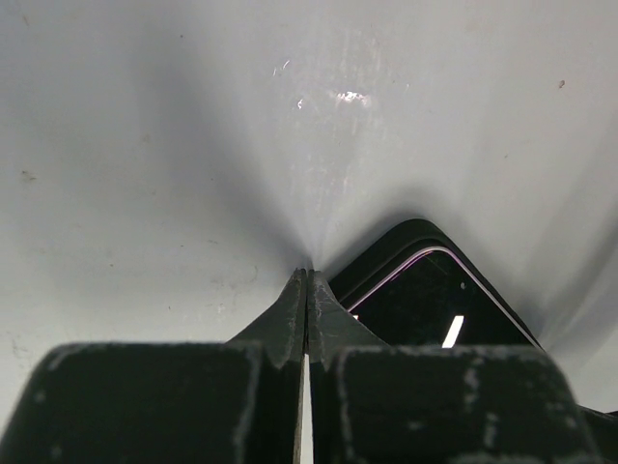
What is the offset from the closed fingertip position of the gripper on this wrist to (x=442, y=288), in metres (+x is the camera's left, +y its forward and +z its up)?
(-0.057, 0.006, -0.006)

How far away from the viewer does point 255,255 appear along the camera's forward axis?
0.463 ft

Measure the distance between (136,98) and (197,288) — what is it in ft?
0.23

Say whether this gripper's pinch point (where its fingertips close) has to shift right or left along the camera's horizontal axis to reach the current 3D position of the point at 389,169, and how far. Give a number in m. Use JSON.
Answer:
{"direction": "right", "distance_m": 0.031}

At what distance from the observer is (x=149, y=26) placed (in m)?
0.10

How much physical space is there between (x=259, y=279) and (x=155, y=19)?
0.09 m

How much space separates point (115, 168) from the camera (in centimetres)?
11.4

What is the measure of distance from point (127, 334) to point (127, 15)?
0.361ft

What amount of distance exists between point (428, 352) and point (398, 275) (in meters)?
0.11

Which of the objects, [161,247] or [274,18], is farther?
[161,247]

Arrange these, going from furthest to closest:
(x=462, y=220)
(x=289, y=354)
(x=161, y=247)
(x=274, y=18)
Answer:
(x=462, y=220) → (x=161, y=247) → (x=274, y=18) → (x=289, y=354)

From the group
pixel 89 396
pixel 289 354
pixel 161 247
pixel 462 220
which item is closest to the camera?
pixel 89 396

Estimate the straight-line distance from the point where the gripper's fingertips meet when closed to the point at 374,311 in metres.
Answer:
0.03

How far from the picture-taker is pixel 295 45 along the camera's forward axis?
0.11 meters

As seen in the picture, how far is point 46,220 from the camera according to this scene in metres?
0.12

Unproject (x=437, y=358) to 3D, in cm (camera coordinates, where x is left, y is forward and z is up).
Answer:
(-1.1, 3.3, -1.1)

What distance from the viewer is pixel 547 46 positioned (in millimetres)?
126

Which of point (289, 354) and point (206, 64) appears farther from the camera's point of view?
point (206, 64)

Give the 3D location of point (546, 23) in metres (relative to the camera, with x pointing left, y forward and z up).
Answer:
(-0.078, 0.122, 0.067)

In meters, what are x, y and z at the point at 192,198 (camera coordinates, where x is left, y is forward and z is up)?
(0.038, 0.125, 0.010)

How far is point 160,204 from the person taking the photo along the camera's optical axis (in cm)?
12.3

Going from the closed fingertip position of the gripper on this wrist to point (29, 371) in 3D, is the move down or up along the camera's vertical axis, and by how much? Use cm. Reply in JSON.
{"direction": "down", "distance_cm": 3.7}

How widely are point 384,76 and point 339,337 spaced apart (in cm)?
8.3

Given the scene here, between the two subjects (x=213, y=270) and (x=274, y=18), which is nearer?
(x=274, y=18)

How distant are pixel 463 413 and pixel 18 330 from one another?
157 mm

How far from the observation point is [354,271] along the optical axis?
0.489 ft

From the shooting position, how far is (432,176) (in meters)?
0.14
